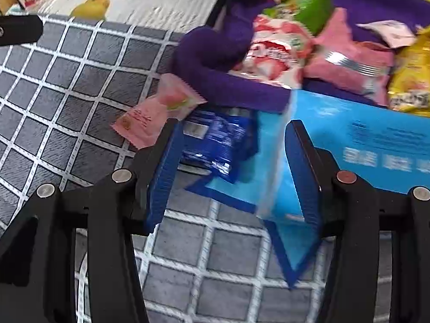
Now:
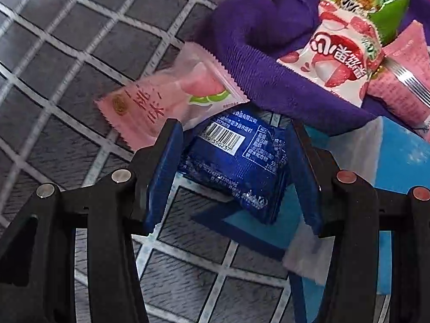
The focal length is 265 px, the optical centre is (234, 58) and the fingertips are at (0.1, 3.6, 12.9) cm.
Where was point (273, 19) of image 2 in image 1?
[222, 43]
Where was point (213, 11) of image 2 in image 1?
[177, 48]
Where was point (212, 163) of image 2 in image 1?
[188, 146]
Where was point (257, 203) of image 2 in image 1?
[223, 169]
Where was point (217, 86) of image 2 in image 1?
[182, 97]
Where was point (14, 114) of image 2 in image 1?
[57, 147]
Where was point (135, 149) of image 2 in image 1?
[137, 150]
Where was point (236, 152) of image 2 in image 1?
[203, 137]
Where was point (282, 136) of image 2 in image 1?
[236, 121]
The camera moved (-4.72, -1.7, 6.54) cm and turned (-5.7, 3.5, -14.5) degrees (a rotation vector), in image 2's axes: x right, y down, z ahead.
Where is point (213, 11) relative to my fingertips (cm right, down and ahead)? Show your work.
Match in image 1: (177, 48)
Lens distortion: small
With the camera's turn undone = (177, 48) rotated by (5.7, -3.5, 14.5) degrees = (167, 5)
Parallax in x = 167 − 213 = -46 px
Pixels from centre = 167 − 234 = -67 px
Depth = (focal length × move right − pixels from centre × move ahead) / parallax = (265 × (-4.72) − (-67) × 6.54) / (-46) = (-1250.8 − (-438.18)) / (-46) = -812.62 / (-46) = 17.7 cm
Right of the camera = (x − centre x) × depth / focal length = (213 − 234) × 17.7 / 265 = -1.4 cm
Down from the camera = (y − centre y) × depth / focal length = (11 − 58) × 17.7 / 265 = -3.1 cm
Offset = (right, down, depth) − fingertips = (-1.4, -3.1, 17.7) − (0.1, 3.6, 12.9) = (-1.5, -6.7, 4.8) cm
Between the fingers? no
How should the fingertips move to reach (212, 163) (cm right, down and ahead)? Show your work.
Match in image 1: (188, 146)
Lens distortion: small
With the camera's turn undone = (188, 146) rotated by (5.7, -3.5, 14.5) degrees = (155, 103)
Parallax in y = 103 − 163 = -60 px
Pixels from centre = 103 − 58 = 45 px
Depth = (focal length × move down − pixels from centre × move ahead) / parallax = (265 × (-1.7) − 45 × 6.54) / (-60) = (-450.5 − 294.3) / (-60) = -744.8 / (-60) = 12.4 cm
Right of the camera ≈ -1.1 cm
Down from the camera ≈ 5.2 cm
Offset = (right, down, depth) − fingertips = (-1.1, 5.2, 12.4) − (0.1, 3.6, 12.9) = (-1.2, 1.6, -0.5) cm
Between the fingers? maybe
